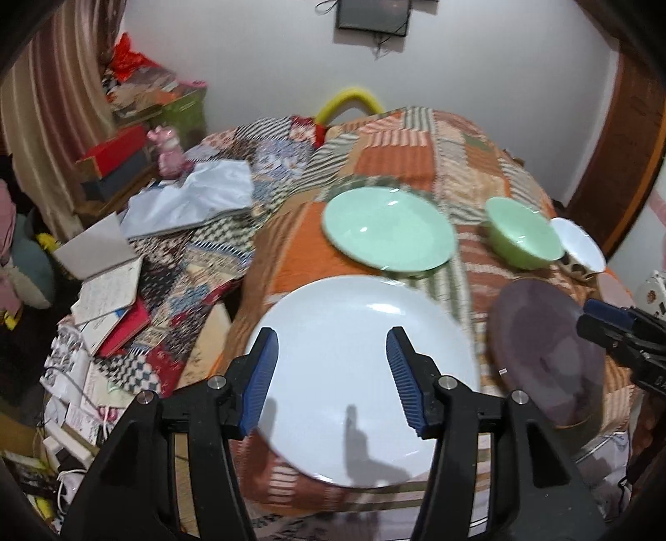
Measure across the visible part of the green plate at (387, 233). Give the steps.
Physical span ≈ 18.8 cm
Edge pixels: (326, 203), (456, 251)
Apparent span = √((456 − 326)² + (251 − 203)²) = 139 px
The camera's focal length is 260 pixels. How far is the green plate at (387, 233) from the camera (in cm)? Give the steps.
Depth = focal length × physical span ÷ apparent span = 260 × 18.8 ÷ 139 = 35.2 cm
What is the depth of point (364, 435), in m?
0.16
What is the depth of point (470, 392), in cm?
6.6
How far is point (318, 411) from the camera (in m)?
0.17
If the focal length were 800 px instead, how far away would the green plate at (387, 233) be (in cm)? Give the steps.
Depth = focal length × physical span ÷ apparent span = 800 × 18.8 ÷ 139 = 108.2 cm
